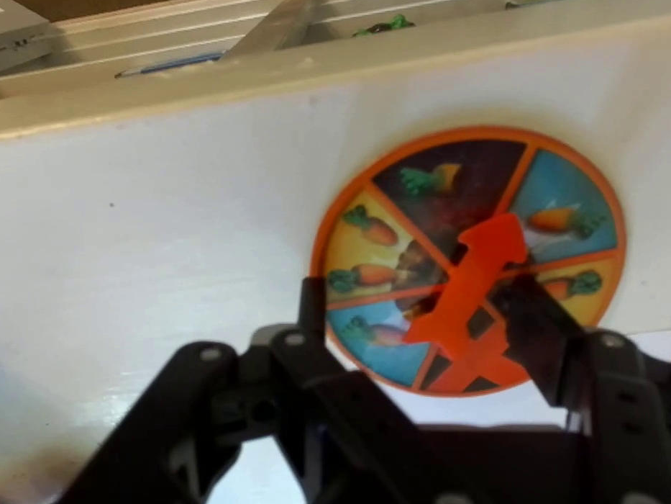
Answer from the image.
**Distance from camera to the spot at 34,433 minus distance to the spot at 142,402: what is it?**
Estimated 10.7 cm.

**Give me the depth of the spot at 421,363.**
That's 18.2 cm.

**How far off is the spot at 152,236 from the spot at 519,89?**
Roughly 11.2 cm in a straight line.

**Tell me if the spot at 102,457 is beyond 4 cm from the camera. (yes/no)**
yes

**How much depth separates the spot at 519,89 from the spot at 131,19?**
Something like 93.5 cm.

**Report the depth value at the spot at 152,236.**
It's roughly 16.0 cm from the lens.

